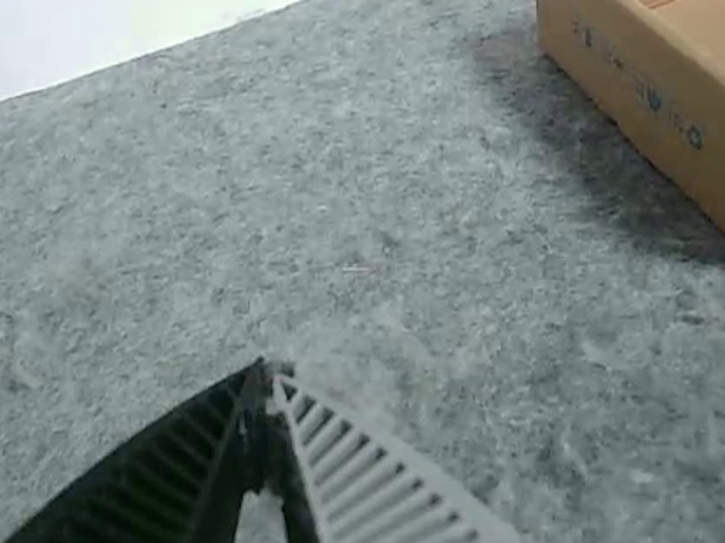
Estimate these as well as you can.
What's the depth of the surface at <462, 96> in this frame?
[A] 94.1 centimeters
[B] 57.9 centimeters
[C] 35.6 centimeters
[C]

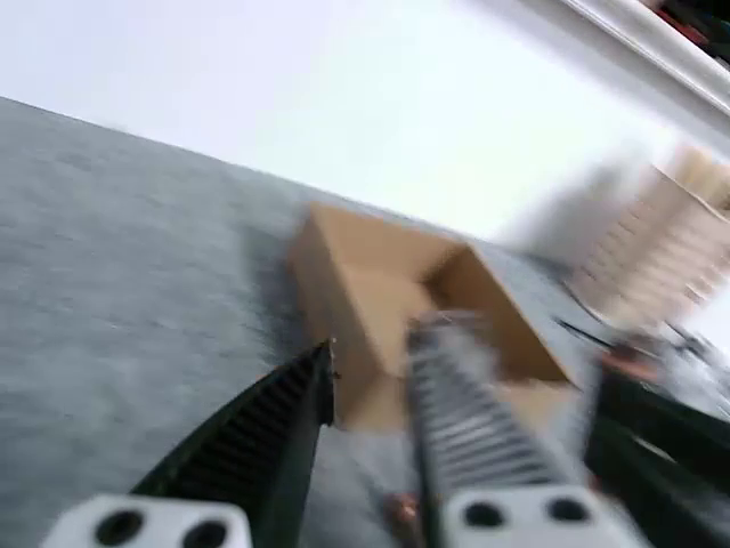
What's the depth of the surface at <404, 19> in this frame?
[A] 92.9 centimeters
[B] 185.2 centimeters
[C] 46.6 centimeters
[C]

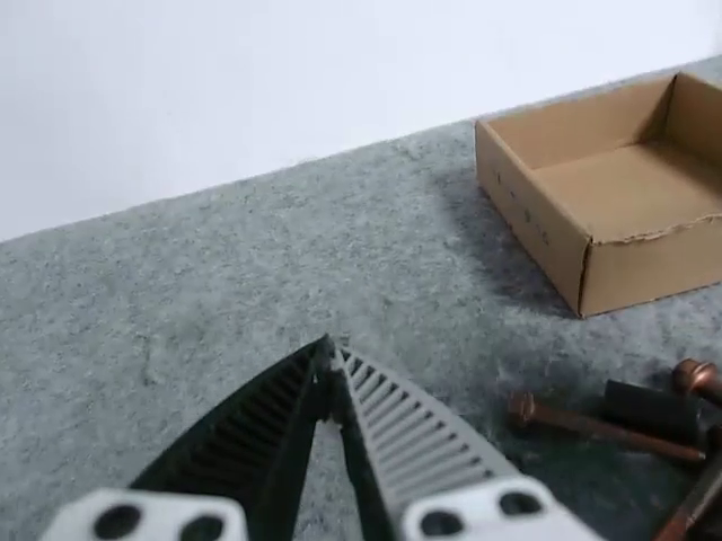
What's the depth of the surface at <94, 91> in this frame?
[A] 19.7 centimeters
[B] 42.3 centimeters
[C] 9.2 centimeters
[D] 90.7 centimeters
[B]

